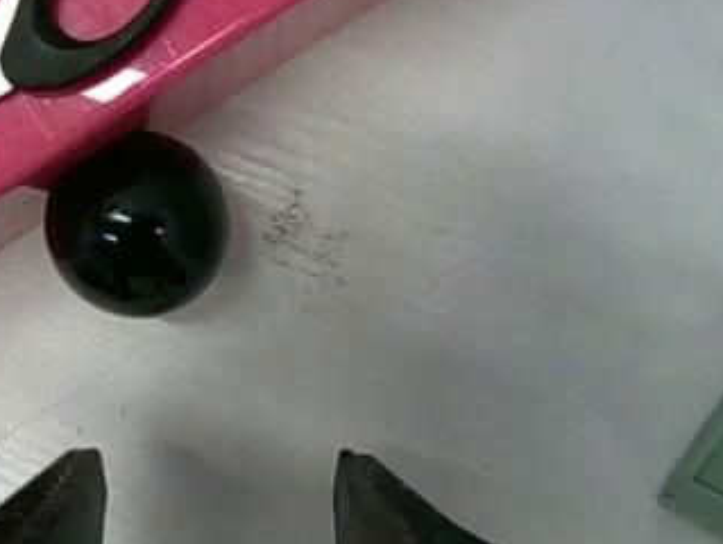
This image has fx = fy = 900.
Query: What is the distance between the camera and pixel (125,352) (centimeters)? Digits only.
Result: 16.9
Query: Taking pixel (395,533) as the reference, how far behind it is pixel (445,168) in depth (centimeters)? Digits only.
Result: 7.3
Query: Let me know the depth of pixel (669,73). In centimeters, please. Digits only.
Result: 17.9
